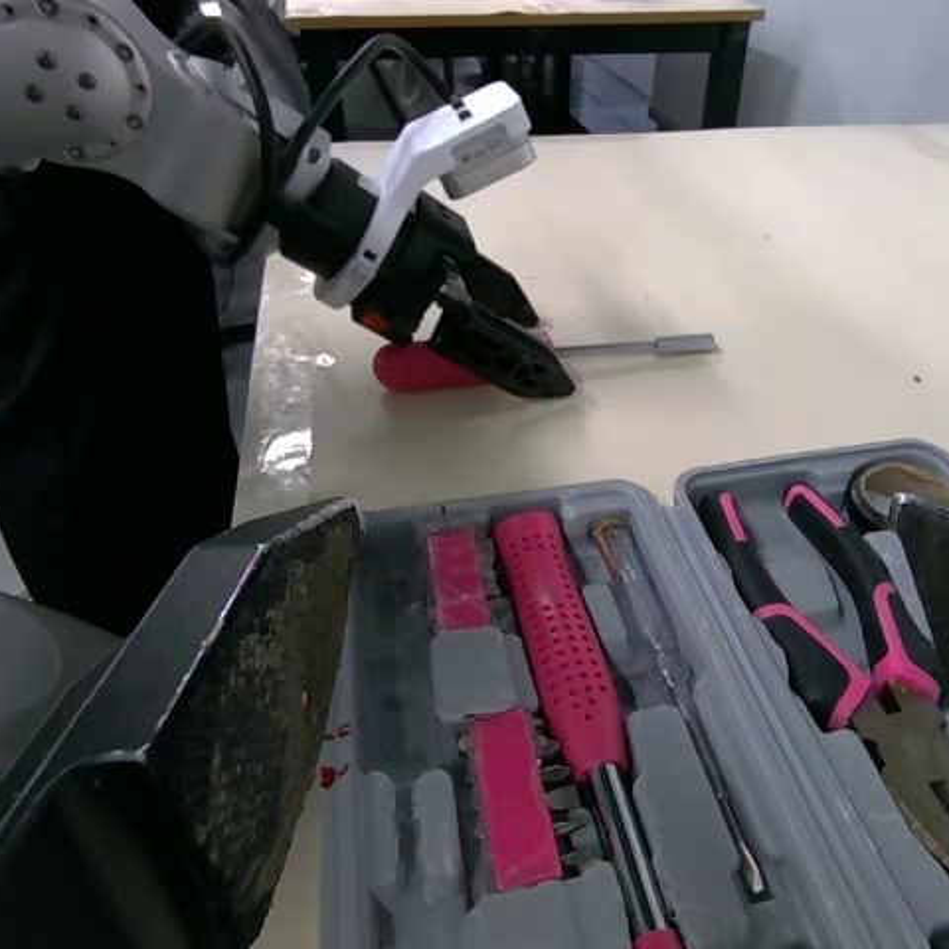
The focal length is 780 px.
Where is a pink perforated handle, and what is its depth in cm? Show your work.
Position in the image: (564, 651)
Edge pixels: (529, 653), (595, 634)
Apparent size = sqrt((595 - 529)^2 + (653 - 634)^2) = 69 px
Real size: about 2.1 cm
Distance = focal length * real size / apparent size = 780 * 2.1 / 69 = 23.7 cm
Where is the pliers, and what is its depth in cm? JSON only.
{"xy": [890, 702], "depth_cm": 22.7}
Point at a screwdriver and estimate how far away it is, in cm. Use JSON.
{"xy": [410, 366], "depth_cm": 35.9}
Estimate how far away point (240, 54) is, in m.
0.283
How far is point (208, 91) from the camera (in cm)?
28.2
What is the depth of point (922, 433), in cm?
35.6
